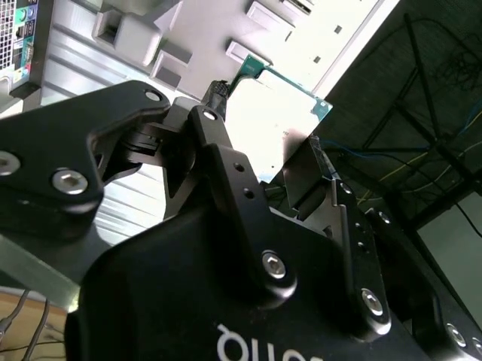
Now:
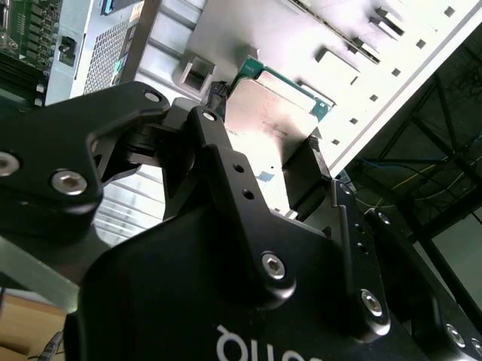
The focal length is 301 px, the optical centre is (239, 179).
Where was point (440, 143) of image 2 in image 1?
[423, 130]
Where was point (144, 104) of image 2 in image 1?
on the gripper
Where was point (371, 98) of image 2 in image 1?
[314, 58]
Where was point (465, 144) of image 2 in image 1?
[450, 132]
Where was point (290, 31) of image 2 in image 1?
out of view
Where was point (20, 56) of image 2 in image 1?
out of view
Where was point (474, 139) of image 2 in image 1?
[461, 129]
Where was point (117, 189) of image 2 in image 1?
hidden
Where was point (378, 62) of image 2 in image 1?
[310, 11]
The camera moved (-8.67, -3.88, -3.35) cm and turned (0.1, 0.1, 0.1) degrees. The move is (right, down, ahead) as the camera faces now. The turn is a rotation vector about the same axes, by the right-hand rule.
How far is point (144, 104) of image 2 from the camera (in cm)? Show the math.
In image 1: it moves with the camera, so can't triangulate
Depth by eye ~ 10.1 cm
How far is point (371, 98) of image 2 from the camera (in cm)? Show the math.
In image 1: (314, 58)
Lens distortion: small
With the camera's turn undone = (314, 58) rotated by (-0.1, -0.1, -0.1) degrees = (313, 59)
Shift in x = 313 - 371 = -58 px
Pixels from centre = 313 - 239 = 74 px
Depth = (focal length * move right - pixels from centre * move ahead) / shift = (301 * (-8.67) - 74 * (-3.35)) / (-58) = (-2609.67 - (-247.9)) / (-58) = -2361.77 / (-58) = 40.7 cm
